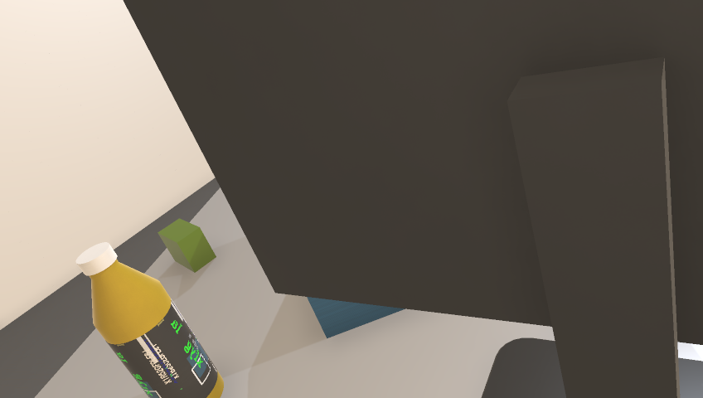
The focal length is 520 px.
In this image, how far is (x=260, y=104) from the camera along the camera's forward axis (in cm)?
31.9

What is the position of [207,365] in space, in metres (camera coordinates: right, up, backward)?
(-0.144, -0.166, -0.518)

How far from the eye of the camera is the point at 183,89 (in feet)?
1.131

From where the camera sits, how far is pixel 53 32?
8.199 ft

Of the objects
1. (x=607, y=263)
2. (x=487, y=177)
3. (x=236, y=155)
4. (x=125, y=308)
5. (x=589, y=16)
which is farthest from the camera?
(x=125, y=308)

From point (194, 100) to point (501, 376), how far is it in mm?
321

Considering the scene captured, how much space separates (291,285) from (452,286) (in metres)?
0.143

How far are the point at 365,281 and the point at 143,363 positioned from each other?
0.784 ft

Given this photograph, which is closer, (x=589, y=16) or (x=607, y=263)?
(x=589, y=16)

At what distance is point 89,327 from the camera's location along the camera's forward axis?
7.200 feet

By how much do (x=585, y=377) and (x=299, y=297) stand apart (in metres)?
0.392

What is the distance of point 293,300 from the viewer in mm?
625

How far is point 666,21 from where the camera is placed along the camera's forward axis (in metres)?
0.196

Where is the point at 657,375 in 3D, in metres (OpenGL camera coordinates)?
(0.154, -0.088, -0.260)

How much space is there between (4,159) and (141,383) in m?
2.394

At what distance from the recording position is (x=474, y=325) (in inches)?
19.54

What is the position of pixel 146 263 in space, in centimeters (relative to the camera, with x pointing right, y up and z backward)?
(-100.1, -31.3, -253.1)

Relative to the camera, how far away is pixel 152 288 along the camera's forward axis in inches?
18.49

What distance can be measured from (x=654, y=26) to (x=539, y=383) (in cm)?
30.0

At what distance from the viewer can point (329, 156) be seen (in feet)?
1.040

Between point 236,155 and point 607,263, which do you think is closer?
point 607,263

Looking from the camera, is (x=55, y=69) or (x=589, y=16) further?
(x=55, y=69)

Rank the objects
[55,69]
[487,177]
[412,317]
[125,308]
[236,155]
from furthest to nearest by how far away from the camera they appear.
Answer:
1. [55,69]
2. [412,317]
3. [125,308]
4. [236,155]
5. [487,177]
